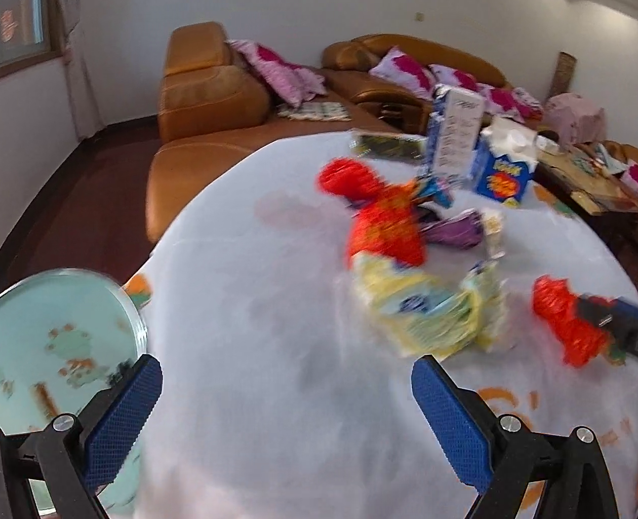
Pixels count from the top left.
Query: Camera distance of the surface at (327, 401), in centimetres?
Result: 16 centimetres
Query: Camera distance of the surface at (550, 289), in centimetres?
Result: 21 centimetres
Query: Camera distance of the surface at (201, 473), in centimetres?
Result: 12 centimetres
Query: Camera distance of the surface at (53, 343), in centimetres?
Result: 24 centimetres
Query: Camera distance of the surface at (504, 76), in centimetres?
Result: 249 centimetres
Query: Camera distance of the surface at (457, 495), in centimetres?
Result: 11 centimetres
